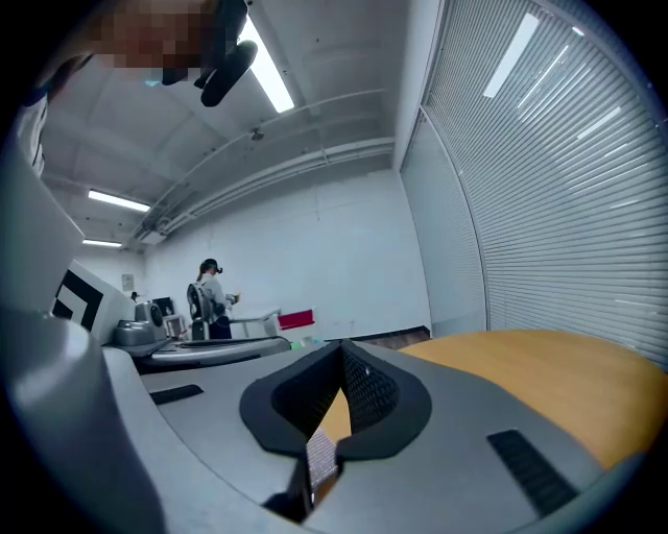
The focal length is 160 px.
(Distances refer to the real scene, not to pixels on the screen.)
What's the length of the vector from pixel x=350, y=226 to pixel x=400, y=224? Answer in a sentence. Going straight from pixel x=350, y=226 to pixel x=400, y=224 covers 0.722 m.
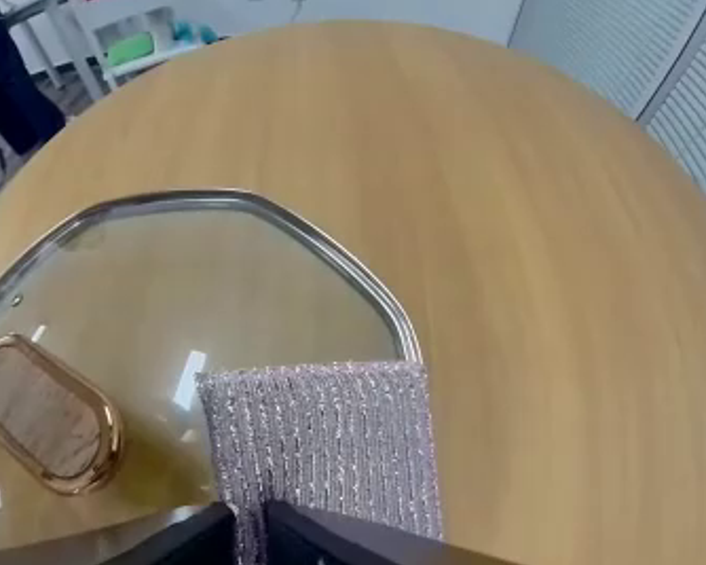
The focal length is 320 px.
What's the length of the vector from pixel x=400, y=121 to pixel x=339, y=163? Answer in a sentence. Going straight from pixel x=400, y=121 to pixel x=339, y=163 covers 0.082 m.
